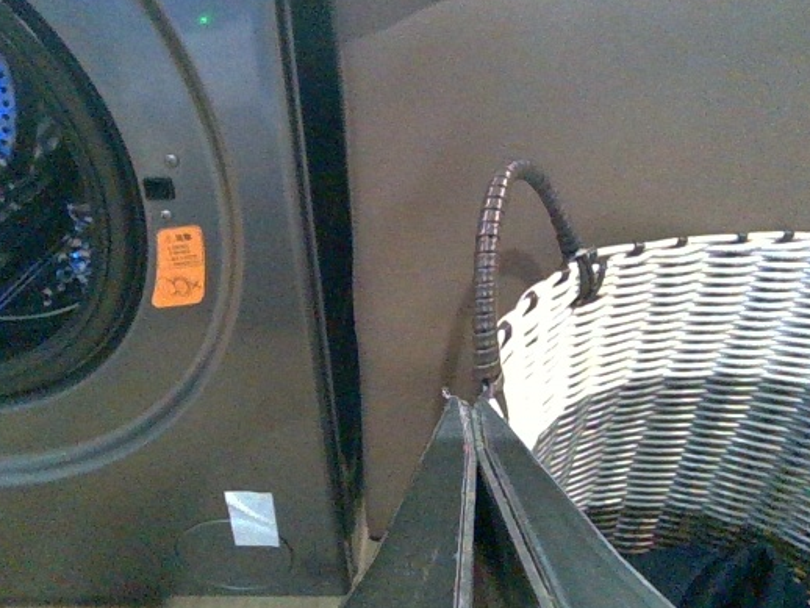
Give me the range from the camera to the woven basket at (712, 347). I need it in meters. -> Roughly 0.449 meters
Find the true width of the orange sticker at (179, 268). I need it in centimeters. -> Roughly 3.5 centimeters
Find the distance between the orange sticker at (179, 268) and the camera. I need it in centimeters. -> Roughly 42.5 centimeters
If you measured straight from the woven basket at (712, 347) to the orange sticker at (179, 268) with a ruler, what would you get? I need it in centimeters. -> Roughly 38.2 centimeters
